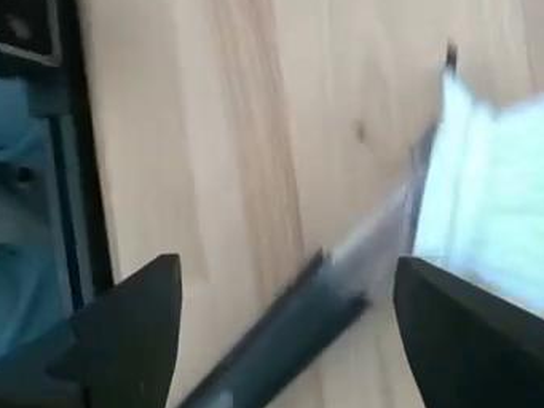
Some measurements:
the spot at (x=496, y=86) depth (from camera):
19.6 centimeters.
further back: the spot at (x=366, y=86) or the dish brush at (x=439, y=217):
The spot at (x=366, y=86).
range to the spot at (x=90, y=263):
23.7 centimeters.
